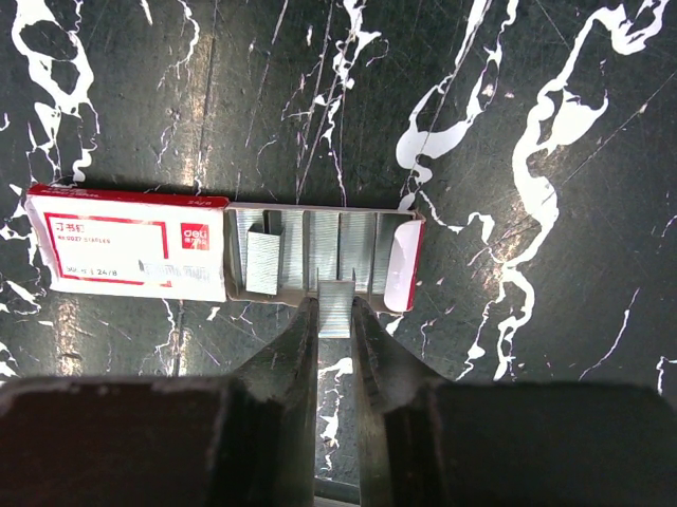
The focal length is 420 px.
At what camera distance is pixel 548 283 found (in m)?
0.164

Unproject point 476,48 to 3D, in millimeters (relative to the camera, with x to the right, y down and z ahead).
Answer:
(42, -66, 129)

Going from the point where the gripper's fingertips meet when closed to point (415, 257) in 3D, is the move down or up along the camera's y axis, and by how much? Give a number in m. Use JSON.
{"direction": "up", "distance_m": 0.020}

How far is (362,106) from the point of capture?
138 millimetres

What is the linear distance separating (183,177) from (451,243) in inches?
4.05

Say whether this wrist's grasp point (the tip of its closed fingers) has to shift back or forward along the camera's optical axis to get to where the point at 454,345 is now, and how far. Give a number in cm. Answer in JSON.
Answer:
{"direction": "forward", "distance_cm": 3.0}

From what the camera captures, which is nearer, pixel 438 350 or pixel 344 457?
pixel 438 350

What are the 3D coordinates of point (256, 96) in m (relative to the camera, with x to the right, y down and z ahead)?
(-0.029, -0.054, 0.138)

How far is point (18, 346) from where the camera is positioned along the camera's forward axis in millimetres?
190

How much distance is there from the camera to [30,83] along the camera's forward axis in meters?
0.140

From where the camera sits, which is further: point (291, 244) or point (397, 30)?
point (291, 244)

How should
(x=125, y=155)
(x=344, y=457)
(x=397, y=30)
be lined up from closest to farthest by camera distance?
(x=397, y=30)
(x=125, y=155)
(x=344, y=457)

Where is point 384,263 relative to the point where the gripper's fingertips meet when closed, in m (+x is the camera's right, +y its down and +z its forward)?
(0.018, -0.017, 0.011)

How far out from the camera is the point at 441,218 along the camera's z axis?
0.154 meters

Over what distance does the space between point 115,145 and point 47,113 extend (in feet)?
0.082

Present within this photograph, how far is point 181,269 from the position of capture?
0.503 ft

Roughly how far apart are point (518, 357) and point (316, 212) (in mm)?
109

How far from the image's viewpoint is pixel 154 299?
175 mm

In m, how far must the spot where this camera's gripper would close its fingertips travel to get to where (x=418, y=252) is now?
0.036

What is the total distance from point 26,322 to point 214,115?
13.2 cm

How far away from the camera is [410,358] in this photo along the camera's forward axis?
3.60 inches

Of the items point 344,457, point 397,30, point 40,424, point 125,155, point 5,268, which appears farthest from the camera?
point 344,457

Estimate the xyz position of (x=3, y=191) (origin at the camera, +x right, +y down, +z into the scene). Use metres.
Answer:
(-0.130, -0.025, 0.157)

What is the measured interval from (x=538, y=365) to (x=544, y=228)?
66mm

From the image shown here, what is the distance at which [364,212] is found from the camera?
0.151 meters

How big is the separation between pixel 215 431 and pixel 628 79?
0.517 ft
